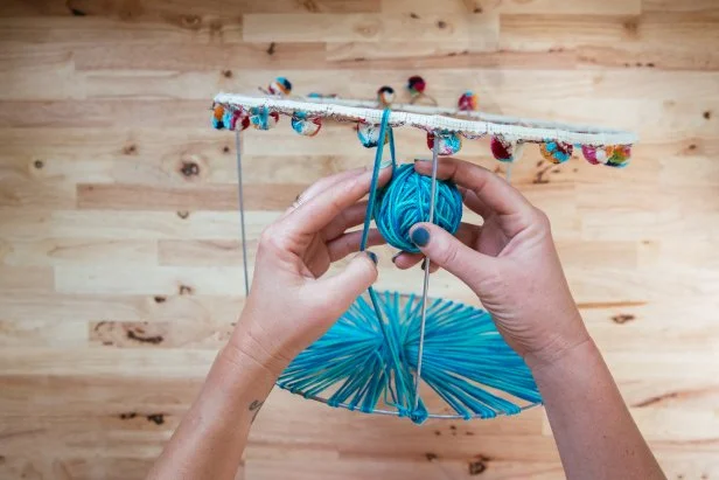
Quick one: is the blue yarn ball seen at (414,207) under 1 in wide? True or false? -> false
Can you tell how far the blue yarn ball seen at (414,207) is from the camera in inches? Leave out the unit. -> 25.7
